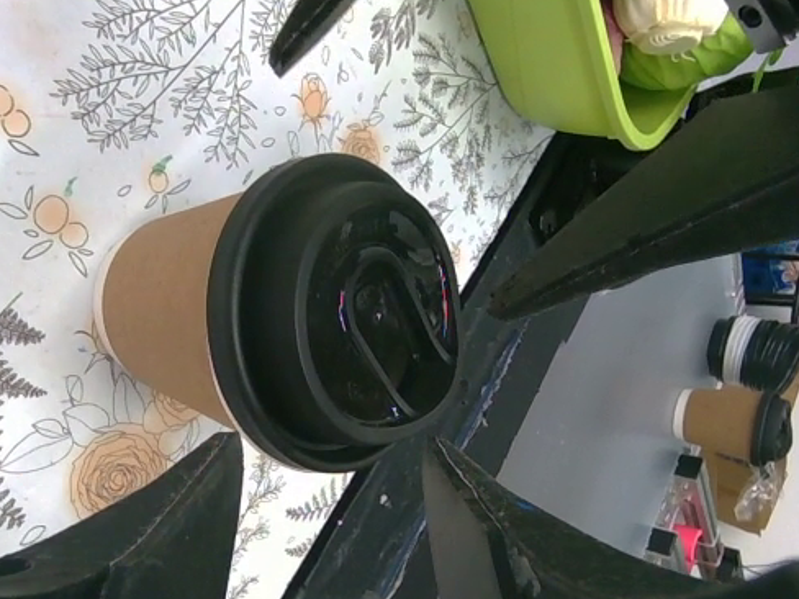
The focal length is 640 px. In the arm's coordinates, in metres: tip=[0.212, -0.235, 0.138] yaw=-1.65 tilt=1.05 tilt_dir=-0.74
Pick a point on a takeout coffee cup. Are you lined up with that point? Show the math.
Takeout coffee cup: at (287, 306)
Going straight down, the gripper lands at: (276, 438)
Offset right in the picture: about -0.004 m
Offset up in the picture: about 0.034 m
Picture right, in the arm's axes = (cos(yaw), sin(yaw)) = (cos(-1.65), sin(-1.65)) = (-0.079, -0.997)
Picture up, in the arm's axes = (-sin(yaw), cos(yaw)) = (0.997, -0.079)
Move = offset right * picture right + offset up * picture up = -0.004 * (-0.079, -0.997) + 0.034 * (0.997, -0.079) = (0.034, 0.001) m
Target = tip + move = (0.212, -0.235) + (0.034, 0.001) = (0.246, -0.234) m
Length of the move = sqrt(0.034^2 + 0.001^2) = 0.034 m
Lined up (within 0.02 m)? 0.034 >= 0.02, so no
